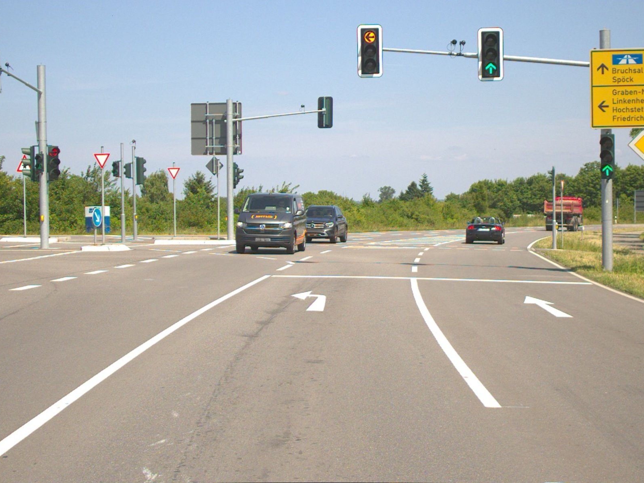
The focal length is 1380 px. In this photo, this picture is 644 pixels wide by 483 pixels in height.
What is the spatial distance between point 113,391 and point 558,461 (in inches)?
171

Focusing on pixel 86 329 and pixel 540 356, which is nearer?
pixel 540 356

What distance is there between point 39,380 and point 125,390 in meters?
0.95

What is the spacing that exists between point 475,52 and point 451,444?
90.1 feet

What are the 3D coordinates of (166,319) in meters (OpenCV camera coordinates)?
(-2.09, 1.05, 18.53)

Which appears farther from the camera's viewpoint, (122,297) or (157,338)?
(122,297)

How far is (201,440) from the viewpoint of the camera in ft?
29.6

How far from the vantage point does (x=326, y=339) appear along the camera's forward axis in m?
16.1

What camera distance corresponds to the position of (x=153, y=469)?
320 inches

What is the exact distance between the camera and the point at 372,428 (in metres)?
9.58

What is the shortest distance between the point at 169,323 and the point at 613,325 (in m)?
6.04

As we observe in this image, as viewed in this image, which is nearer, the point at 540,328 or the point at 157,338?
the point at 157,338

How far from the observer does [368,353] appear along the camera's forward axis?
47.2 ft

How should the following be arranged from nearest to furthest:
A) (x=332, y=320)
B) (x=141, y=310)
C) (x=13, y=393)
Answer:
1. (x=13, y=393)
2. (x=332, y=320)
3. (x=141, y=310)

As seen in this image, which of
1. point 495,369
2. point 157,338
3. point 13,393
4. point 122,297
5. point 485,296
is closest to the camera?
point 13,393

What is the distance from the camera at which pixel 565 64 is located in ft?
116

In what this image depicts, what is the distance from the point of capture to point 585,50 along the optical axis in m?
35.0

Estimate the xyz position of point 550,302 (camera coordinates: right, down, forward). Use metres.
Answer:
(3.87, 1.02, 23.41)

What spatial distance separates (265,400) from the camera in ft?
36.0

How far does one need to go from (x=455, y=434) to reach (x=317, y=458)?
1.40 metres

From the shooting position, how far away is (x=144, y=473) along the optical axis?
7962 mm

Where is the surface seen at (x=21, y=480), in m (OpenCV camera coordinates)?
(-1.67, 1.32, 7.66)

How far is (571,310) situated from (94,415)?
12.4 m
